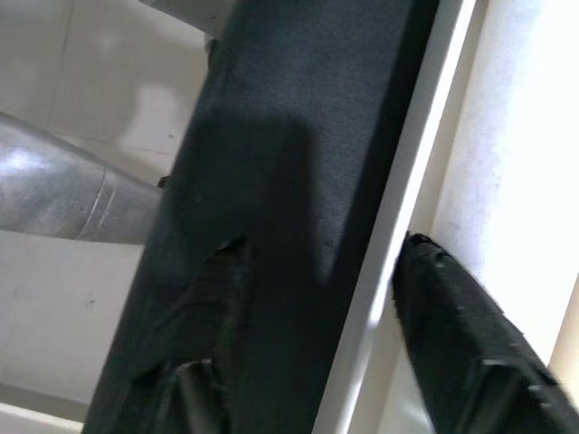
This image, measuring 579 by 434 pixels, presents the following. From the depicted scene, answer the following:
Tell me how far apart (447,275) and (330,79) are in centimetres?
7.6

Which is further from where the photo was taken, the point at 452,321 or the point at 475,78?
the point at 475,78

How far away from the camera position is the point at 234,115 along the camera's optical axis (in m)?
0.122

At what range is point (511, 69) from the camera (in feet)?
0.309

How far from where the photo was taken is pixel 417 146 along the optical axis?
9.4 cm

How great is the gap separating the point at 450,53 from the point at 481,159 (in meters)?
0.028

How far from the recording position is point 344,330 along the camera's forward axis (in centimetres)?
11.2

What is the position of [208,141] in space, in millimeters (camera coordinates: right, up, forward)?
(-27, 24, 123)

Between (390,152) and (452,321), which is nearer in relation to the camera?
(452,321)

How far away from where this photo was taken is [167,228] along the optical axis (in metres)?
0.125

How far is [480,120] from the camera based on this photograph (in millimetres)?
97

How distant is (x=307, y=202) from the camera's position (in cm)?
12.2

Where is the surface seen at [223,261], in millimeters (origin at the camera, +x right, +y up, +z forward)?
(-15, -11, 85)

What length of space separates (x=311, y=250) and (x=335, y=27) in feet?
0.246

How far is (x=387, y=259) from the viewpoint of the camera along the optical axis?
0.308 ft

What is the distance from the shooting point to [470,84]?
0.101 m

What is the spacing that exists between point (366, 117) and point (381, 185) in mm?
24

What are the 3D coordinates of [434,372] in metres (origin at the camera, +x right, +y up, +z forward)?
(0.029, -0.032, 0.074)

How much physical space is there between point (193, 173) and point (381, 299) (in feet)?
0.238

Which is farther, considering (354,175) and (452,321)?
(354,175)

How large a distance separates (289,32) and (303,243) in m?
0.071
